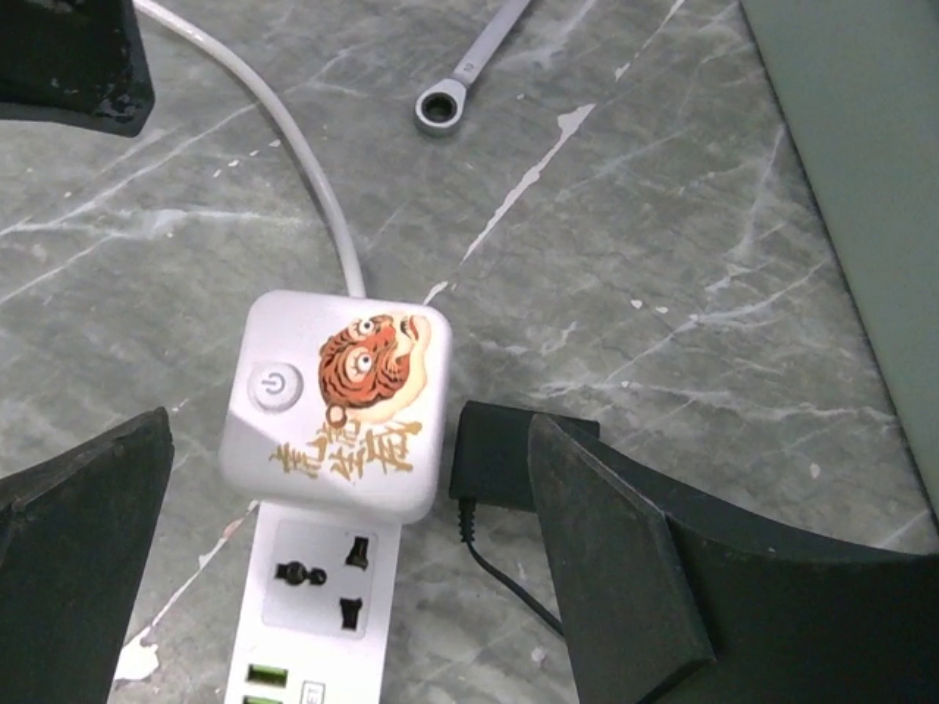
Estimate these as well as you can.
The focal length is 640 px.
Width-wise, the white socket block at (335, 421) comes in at 5.5 centimeters.
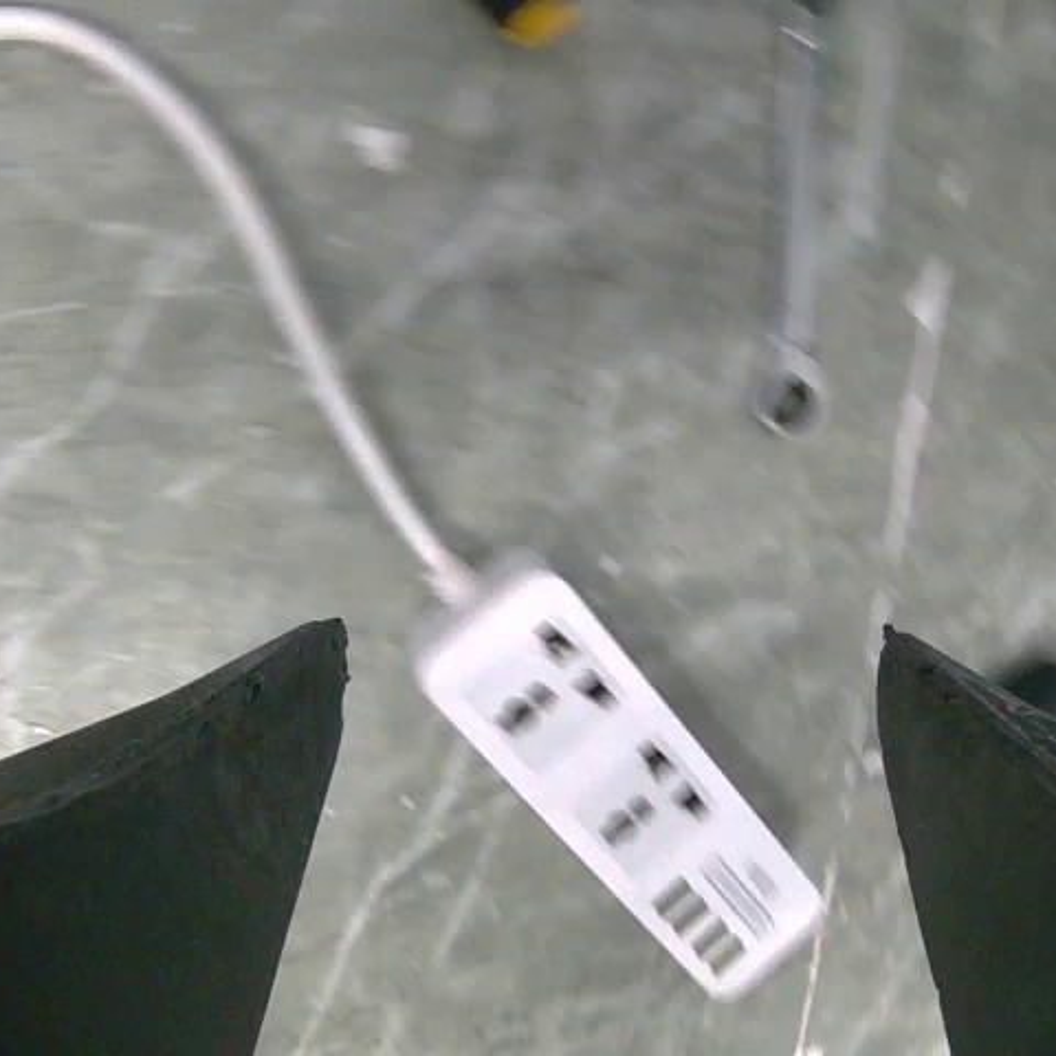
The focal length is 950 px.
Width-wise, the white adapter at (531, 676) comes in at 4.8 centimeters.
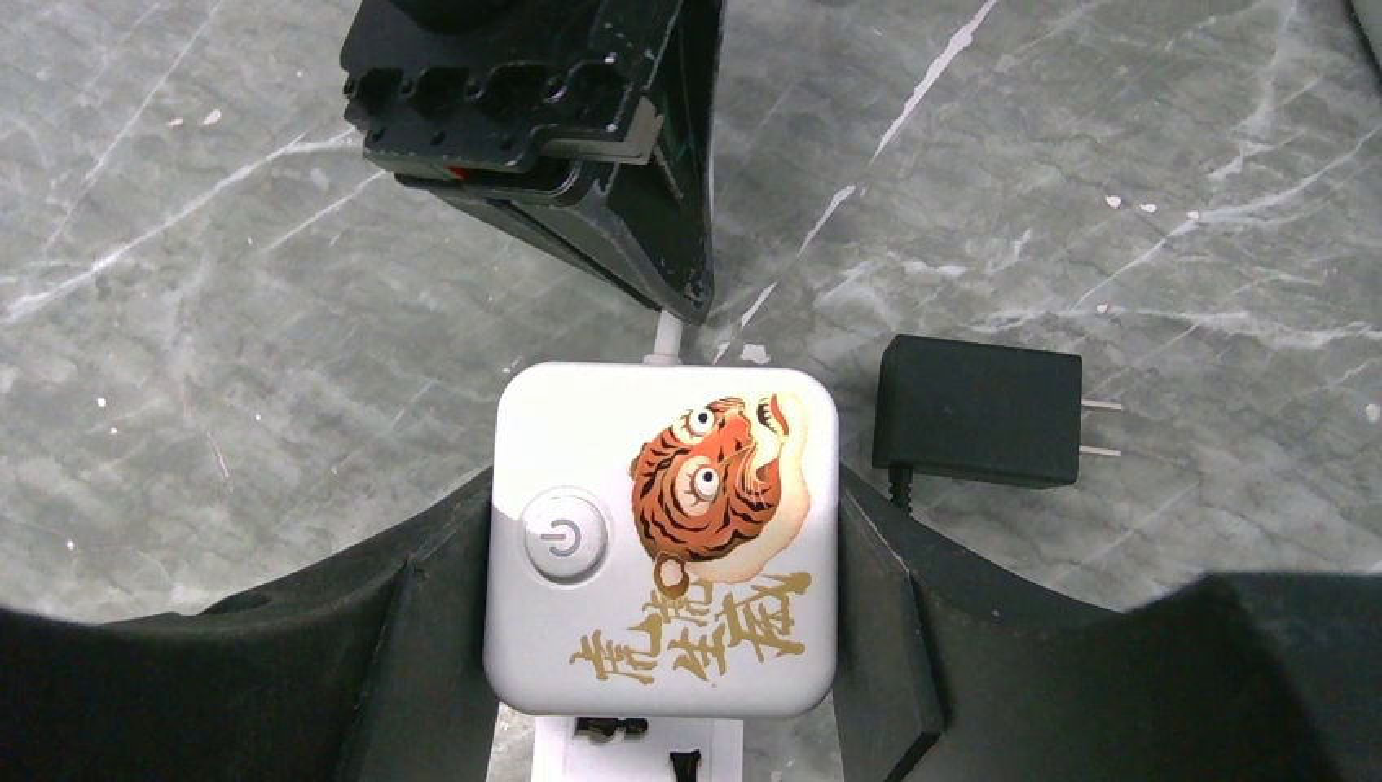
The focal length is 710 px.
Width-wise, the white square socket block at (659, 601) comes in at 5.4 centimeters.
